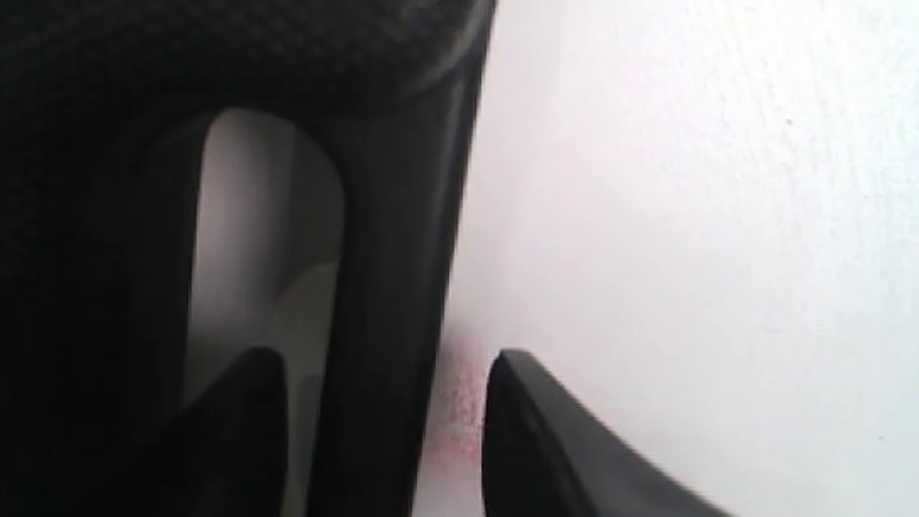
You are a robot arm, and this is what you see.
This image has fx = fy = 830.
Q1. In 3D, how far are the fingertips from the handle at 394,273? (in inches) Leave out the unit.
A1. 1.4

